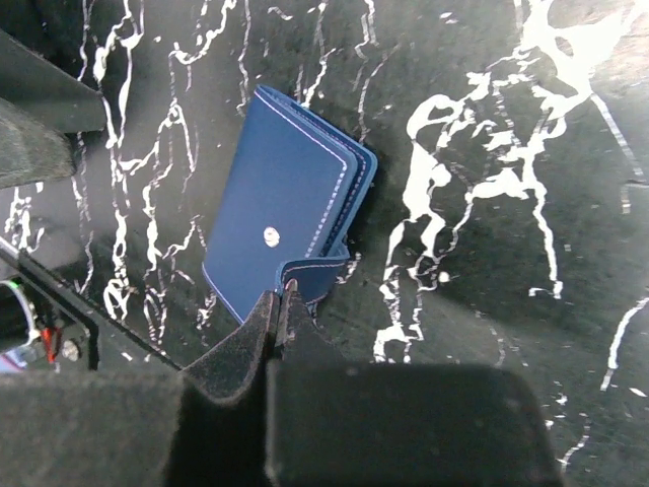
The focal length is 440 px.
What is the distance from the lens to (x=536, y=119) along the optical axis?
0.523 ft

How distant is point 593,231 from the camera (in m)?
0.159

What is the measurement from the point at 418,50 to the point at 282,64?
65 millimetres

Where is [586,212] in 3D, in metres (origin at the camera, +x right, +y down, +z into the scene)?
(0.092, -0.011, 0.159)

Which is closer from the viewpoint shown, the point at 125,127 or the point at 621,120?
the point at 621,120

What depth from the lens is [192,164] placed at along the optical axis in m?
0.252

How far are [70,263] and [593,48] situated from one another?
1.212 feet

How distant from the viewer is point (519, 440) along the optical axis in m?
0.031

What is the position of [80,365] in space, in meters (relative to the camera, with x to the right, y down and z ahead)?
(-0.217, 0.109, 0.378)

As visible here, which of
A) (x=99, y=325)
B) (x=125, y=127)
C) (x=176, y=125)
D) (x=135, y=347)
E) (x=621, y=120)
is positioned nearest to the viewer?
(x=621, y=120)

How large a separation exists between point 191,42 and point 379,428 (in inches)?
9.61

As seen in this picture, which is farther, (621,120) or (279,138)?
(279,138)

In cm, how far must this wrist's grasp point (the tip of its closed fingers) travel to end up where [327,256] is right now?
4.0

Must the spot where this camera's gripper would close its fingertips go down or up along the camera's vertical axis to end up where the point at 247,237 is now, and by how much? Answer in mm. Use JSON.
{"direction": "up", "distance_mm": 22}

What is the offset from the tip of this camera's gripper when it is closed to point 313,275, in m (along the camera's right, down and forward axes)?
(0.011, -0.006, 0.026)

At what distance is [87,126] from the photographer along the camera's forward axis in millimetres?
191

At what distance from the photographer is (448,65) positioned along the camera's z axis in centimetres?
17.0

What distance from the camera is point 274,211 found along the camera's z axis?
197 mm

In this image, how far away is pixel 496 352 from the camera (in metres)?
0.188

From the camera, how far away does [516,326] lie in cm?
18.1

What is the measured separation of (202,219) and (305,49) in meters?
0.115

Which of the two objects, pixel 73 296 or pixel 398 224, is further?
pixel 73 296

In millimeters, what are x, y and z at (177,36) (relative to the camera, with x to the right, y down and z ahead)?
(-79, -112, 233)

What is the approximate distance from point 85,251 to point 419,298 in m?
0.267

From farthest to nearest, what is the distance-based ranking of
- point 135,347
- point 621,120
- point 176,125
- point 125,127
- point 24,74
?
1. point 135,347
2. point 125,127
3. point 176,125
4. point 24,74
5. point 621,120

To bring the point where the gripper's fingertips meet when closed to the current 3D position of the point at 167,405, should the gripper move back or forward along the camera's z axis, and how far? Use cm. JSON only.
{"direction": "back", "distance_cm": 11.5}

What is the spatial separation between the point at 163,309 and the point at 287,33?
0.198 m
